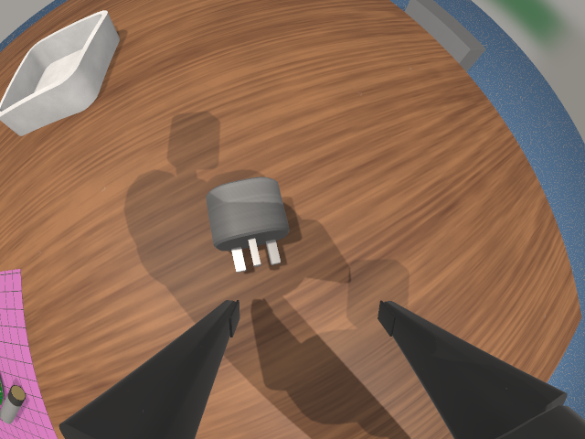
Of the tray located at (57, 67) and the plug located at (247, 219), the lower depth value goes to the plug.
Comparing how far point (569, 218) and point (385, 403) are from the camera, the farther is point (569, 218).
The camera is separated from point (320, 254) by 17.6 centimetres.
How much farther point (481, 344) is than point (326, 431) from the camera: 2.6 centimetres.
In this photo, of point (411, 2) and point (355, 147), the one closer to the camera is point (355, 147).
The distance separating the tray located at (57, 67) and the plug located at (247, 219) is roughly 36.3 centimetres.
